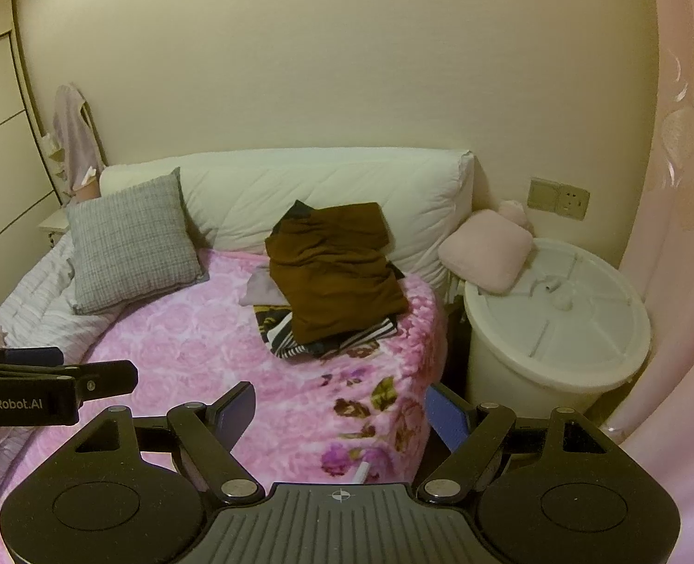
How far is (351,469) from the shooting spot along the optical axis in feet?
1.643

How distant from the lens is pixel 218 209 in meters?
0.996

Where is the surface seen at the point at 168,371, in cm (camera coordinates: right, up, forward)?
(-39.9, -19.4, 67.8)

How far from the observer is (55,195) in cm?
140.2

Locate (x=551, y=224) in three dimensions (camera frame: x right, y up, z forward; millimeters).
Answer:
(592, 177, 866)

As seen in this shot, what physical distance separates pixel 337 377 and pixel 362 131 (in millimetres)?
657

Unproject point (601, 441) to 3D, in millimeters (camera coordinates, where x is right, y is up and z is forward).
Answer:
(66, -38, 64)

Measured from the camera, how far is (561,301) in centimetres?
73.3

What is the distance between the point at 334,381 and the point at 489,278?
0.420 meters

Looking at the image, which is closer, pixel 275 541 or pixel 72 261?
pixel 275 541

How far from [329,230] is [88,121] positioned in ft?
4.526

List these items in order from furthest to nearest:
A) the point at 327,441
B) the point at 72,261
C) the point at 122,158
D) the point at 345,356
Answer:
the point at 122,158
the point at 72,261
the point at 345,356
the point at 327,441

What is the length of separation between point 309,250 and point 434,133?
1.488 ft

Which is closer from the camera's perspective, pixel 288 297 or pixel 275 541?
pixel 275 541

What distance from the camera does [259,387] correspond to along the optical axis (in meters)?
0.636

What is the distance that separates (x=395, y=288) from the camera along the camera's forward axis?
30.02 inches

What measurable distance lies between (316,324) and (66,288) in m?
0.850

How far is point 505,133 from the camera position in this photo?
0.767m

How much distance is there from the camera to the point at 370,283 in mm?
730

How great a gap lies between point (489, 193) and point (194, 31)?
1033 mm

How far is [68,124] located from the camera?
119.7 centimetres

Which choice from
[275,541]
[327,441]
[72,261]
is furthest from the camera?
[72,261]
